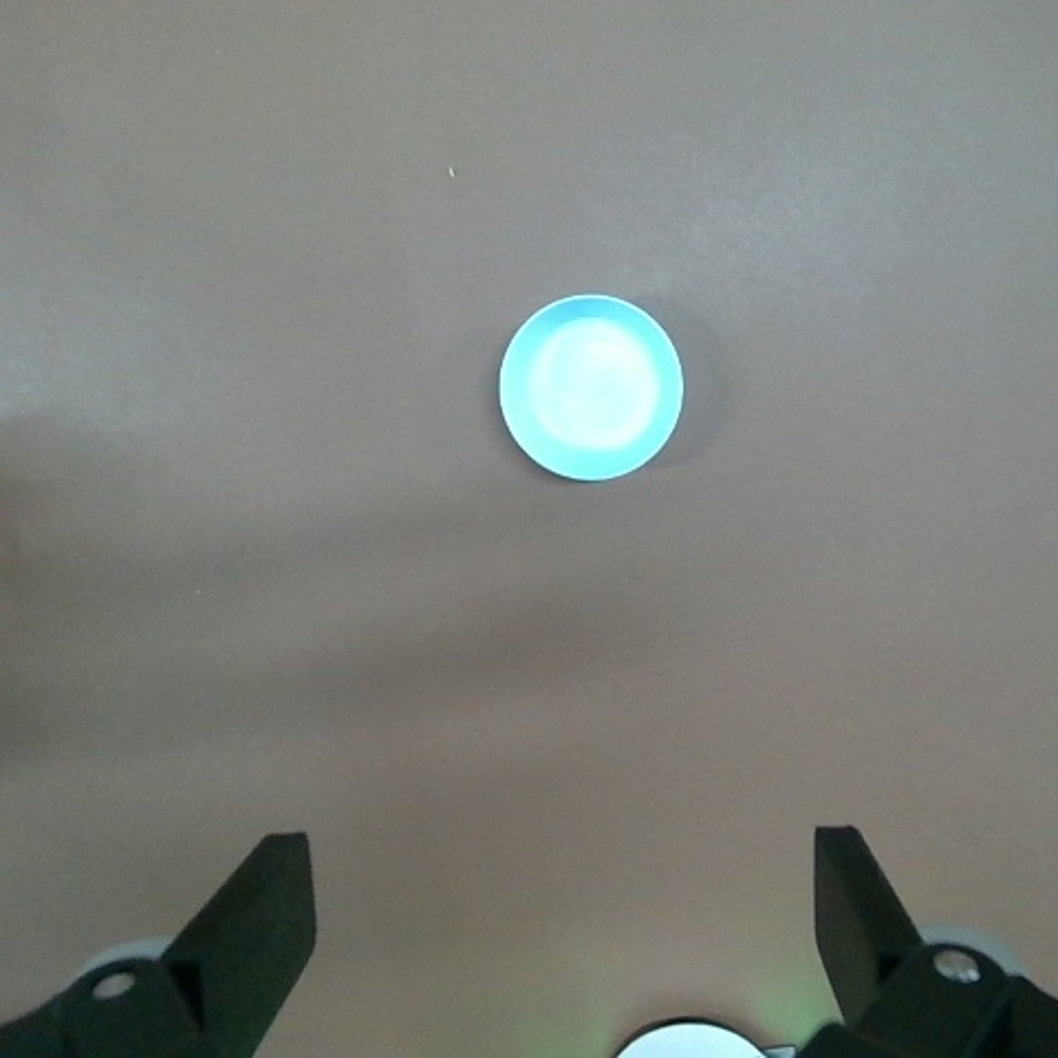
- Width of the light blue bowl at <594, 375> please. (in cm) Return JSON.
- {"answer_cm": 12.2}
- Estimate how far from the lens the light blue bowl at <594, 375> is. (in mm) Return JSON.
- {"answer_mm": 584}
